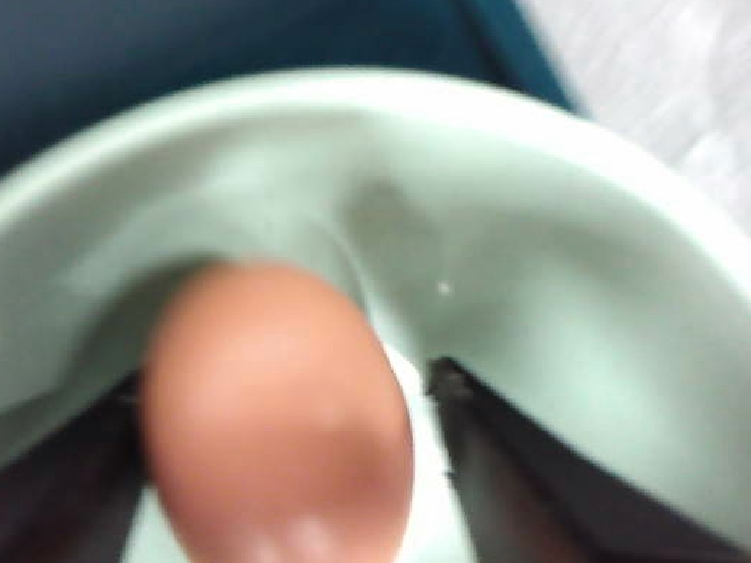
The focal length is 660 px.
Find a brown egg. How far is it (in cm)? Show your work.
Pixel: (276, 421)
Edges: (142, 416), (408, 416)
Size in pixels = 408 - 142 = 266 px
Actual size: about 4.2 cm
Distance from the camera = focal length * actual size / size in pixels = 660 * 4.2 / 266 = 10.4 cm
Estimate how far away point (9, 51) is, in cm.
13.0
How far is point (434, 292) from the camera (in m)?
0.13
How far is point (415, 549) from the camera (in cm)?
13.6
